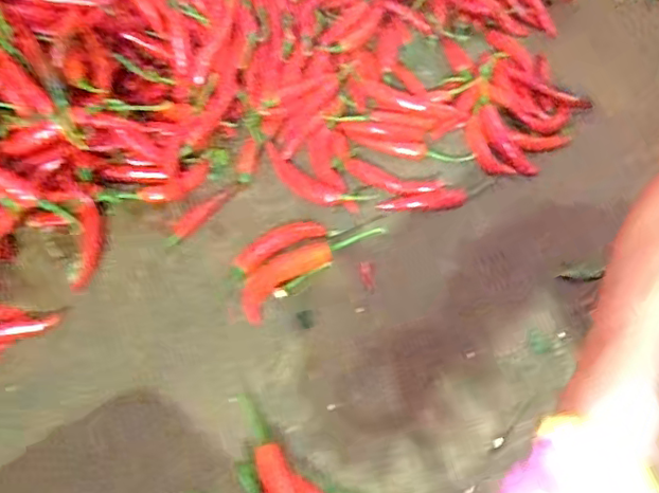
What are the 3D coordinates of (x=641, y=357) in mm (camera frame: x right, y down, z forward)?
(132, 47, 277)

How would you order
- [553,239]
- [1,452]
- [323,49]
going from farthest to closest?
[323,49], [553,239], [1,452]

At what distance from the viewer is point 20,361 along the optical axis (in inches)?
23.23

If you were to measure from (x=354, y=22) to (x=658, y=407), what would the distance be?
0.735m

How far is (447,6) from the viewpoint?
901mm

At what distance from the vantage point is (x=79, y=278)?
650 millimetres

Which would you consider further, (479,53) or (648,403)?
(479,53)

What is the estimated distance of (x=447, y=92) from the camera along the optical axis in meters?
0.792

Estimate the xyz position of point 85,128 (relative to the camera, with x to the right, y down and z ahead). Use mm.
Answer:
(-246, -119, 657)

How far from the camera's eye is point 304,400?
56.8 cm

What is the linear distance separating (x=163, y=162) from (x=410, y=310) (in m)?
0.322

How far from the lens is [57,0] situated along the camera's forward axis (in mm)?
644

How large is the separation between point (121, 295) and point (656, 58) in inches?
33.32

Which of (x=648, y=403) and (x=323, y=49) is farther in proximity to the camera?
(x=323, y=49)

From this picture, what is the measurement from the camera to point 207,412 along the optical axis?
56.0cm

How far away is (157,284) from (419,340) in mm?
265

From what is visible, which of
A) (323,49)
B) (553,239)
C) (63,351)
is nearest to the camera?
(63,351)

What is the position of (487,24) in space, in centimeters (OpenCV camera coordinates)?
(21.9, -30.7, 90.5)

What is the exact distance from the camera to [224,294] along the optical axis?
0.641 metres

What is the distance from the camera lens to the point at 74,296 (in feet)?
2.106

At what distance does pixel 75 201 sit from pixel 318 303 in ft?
0.856

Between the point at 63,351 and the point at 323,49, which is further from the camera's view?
the point at 323,49

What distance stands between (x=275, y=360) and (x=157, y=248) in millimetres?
185
